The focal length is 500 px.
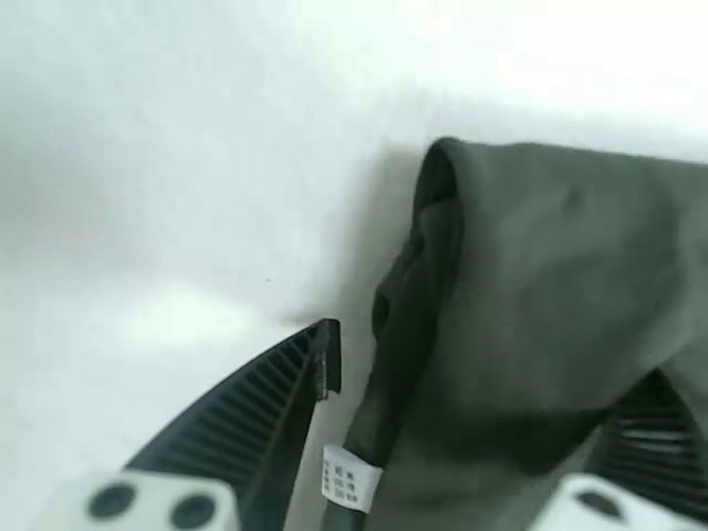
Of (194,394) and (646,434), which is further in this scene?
(194,394)

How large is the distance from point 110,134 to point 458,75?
0.077 meters

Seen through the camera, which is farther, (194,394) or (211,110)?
(194,394)

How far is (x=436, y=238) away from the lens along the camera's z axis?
0.352 feet

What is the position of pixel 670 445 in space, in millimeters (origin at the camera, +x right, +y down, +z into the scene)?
(53, 31, 86)

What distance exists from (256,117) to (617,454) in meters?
0.096

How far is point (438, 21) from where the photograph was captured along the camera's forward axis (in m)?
0.103

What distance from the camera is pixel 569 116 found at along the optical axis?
0.111 m

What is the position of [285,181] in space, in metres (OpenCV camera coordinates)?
(-0.018, -0.019, 0.114)

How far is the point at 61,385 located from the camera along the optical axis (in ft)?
0.434

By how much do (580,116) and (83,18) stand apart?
0.107 m

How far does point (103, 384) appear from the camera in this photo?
0.132m

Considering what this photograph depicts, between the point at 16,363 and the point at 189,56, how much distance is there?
91 millimetres

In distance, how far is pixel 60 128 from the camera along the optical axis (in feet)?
0.358

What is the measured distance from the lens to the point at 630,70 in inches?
4.24

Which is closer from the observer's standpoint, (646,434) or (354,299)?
(646,434)

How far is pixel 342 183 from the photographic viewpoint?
11.5 cm
